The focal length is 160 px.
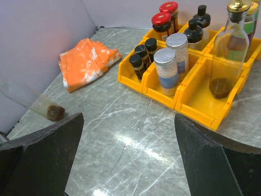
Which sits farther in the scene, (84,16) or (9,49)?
(84,16)

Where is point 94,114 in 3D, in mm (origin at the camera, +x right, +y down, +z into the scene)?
(-143, 61, 580)

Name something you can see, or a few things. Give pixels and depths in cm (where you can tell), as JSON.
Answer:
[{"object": "yellow-green-capped bottle", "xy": [253, 12], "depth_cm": 35.9}, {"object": "yellow six-bin rack", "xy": [195, 109]}]

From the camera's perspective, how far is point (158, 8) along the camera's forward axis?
659 mm

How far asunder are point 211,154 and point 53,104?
2.028 ft

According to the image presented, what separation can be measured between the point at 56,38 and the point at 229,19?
29.58 inches

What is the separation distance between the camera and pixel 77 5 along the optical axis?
0.823 metres

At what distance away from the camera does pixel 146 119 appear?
50.2 cm

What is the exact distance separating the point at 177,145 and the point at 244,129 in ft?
0.566

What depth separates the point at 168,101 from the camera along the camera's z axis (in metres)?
0.468

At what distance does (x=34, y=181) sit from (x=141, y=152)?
1.293ft

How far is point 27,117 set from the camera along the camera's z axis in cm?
68.7

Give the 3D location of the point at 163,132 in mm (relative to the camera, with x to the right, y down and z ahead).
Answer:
(87, 102, 462)

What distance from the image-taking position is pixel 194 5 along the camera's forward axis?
1.877 feet

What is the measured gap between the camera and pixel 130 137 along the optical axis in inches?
19.09

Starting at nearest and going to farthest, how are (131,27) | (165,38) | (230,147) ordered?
(230,147)
(165,38)
(131,27)

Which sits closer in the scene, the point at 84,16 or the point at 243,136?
the point at 243,136

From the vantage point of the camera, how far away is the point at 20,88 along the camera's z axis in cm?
61.5
